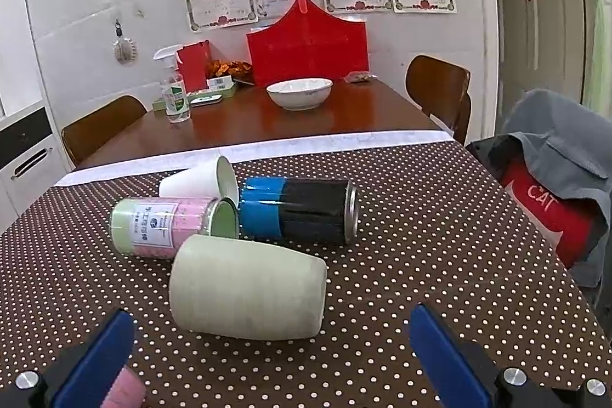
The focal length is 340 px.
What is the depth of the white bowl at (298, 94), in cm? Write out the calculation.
Real size ~ 14.7 cm
Edge pixels: (270, 97), (330, 91)
Size in the image = sqrt((330 - 270)**2 + (97 - 91)**2) = 60 px
Depth = focal length * real size / size in the image = 340 * 14.7 / 60 = 83.3 cm
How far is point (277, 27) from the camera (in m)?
1.031
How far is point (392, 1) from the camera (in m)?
1.097
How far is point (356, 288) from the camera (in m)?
0.292
